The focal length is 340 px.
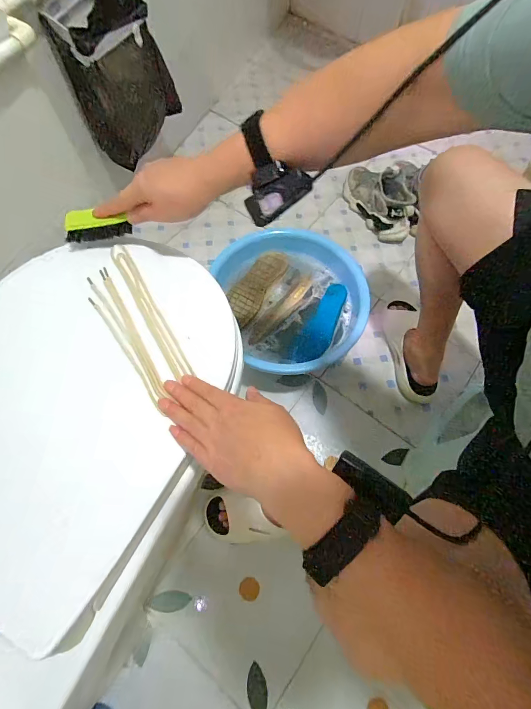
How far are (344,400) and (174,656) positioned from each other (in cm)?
61.9

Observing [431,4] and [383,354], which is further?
[431,4]

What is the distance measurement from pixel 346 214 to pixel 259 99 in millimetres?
763

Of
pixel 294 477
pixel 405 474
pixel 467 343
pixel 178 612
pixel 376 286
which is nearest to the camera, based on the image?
pixel 294 477

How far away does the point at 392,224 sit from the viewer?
37.81 inches

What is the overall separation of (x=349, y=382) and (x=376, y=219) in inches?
19.14

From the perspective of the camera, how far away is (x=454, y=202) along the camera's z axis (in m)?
0.59

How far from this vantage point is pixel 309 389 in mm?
860

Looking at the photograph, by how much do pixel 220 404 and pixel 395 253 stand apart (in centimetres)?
83.0

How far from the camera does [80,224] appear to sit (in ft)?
1.45

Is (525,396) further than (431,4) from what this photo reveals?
No

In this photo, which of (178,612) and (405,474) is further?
(405,474)

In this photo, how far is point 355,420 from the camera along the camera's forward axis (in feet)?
2.75

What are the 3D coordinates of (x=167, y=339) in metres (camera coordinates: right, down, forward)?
(-0.120, -0.018, 0.420)

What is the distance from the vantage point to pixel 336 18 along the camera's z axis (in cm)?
126.5

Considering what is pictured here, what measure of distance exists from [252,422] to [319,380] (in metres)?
0.57

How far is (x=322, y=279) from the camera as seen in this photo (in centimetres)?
86.9

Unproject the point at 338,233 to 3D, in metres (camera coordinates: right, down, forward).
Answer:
(0.222, -0.366, 1.038)

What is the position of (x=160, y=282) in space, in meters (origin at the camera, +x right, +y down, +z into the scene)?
(-0.140, -0.095, 0.455)

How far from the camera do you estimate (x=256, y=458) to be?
0.30 meters

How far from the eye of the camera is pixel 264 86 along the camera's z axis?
4.452ft

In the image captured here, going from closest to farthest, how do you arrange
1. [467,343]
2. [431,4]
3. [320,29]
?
[467,343]
[431,4]
[320,29]

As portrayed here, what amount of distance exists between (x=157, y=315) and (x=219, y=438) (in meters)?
0.19
